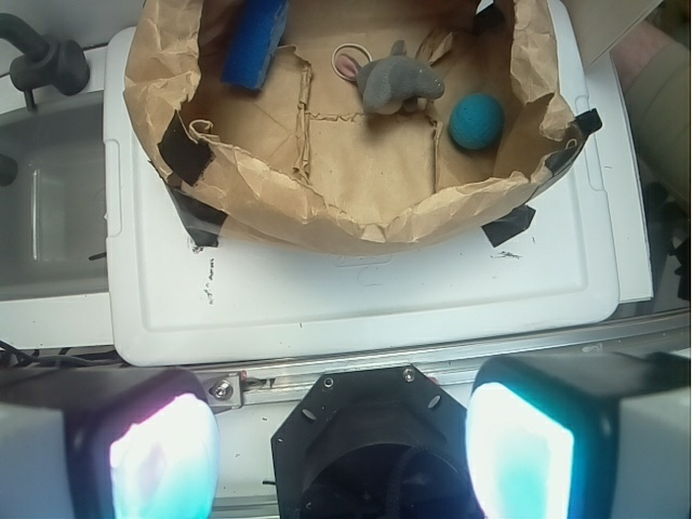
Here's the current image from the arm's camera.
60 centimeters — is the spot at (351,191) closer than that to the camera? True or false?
True
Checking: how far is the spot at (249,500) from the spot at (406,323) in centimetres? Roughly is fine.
19
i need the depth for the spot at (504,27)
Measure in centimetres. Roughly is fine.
26
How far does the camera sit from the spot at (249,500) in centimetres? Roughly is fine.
27
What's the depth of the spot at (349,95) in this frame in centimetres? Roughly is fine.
29
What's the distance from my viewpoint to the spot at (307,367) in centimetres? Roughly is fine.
28
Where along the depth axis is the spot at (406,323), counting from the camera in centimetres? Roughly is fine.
28
